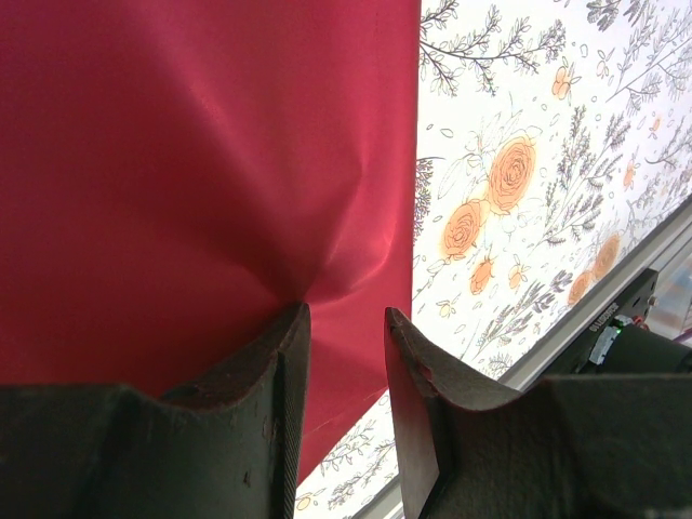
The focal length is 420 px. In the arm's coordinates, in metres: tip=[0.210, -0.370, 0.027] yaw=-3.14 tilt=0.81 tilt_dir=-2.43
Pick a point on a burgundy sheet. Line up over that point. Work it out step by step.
Burgundy sheet: pixel (208, 157)
Where the gripper would land: (326, 301)
Offset right in the image ≈ -0.040 m
Offset up in the image ≈ 0.057 m
Image right, in the arm's axes = (cos(yaw), sin(yaw)) = (cos(-3.14), sin(-3.14)) = (-1.000, -0.002)
Image up, in the arm's axes = (-sin(yaw), cos(yaw)) = (0.002, -1.000)
Move = offset right · image right + offset up · image up = -0.040 · (-1.000, -0.002) + 0.057 · (0.002, -1.000) = (0.040, -0.057) m
Goal = tip + move = (0.210, -0.370) + (0.040, -0.057) = (0.250, -0.427) m
Length of the move = √(0.040² + (-0.057)²) = 0.070 m
Lined up before moving (within 0.02 m)? 0.070 ≥ 0.02, so no
